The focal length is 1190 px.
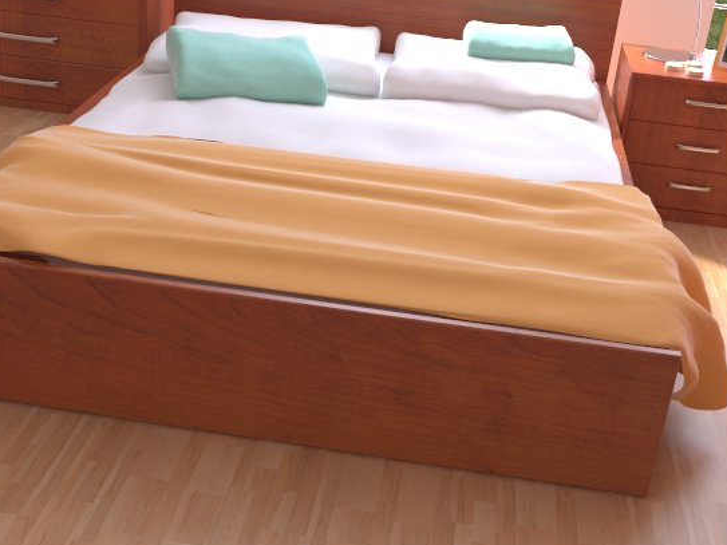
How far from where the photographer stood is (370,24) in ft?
12.7

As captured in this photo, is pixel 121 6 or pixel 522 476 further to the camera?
pixel 121 6

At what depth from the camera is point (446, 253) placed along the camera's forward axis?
232 centimetres

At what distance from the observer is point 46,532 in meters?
1.91

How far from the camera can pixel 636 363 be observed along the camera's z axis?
2.08 meters

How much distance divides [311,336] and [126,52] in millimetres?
2023

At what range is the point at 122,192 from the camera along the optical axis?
2.46 m

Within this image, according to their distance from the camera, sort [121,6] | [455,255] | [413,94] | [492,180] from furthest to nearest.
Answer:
[121,6] → [413,94] → [492,180] → [455,255]

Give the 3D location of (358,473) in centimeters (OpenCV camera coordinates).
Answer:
(-1, 37, 216)

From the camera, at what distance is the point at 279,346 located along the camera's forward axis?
7.04ft

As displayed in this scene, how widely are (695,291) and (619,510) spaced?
1.90 ft

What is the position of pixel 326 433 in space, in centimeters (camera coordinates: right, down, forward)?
(-7, 30, 221)

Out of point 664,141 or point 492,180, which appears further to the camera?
point 664,141

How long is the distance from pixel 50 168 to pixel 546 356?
1.14m

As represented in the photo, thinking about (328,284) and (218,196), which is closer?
(328,284)

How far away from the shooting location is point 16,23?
3.86m

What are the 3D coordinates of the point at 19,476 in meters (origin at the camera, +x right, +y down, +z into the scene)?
(-0.60, 0.36, 2.05)

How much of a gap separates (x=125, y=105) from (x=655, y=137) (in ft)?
4.96

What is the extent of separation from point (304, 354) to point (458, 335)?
0.92 ft

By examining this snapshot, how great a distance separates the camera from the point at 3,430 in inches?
85.6

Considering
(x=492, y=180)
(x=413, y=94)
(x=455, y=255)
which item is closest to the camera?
(x=455, y=255)

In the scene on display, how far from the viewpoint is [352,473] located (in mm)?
2160

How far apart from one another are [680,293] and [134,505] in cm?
108
